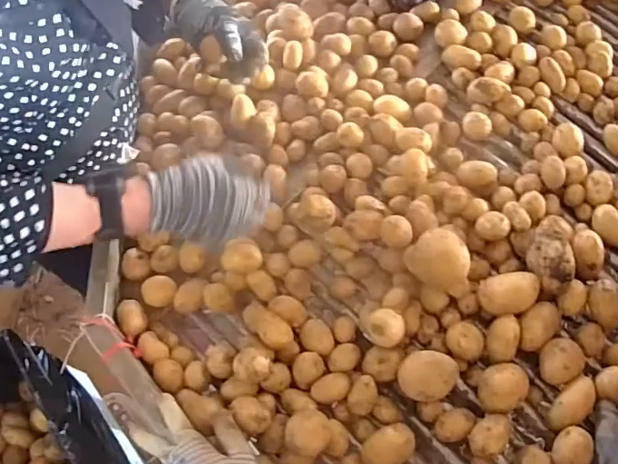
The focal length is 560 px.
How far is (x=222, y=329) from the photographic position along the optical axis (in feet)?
2.17

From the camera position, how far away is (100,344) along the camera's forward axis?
594 millimetres

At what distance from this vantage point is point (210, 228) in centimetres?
55.1

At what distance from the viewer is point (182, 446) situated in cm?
50.4
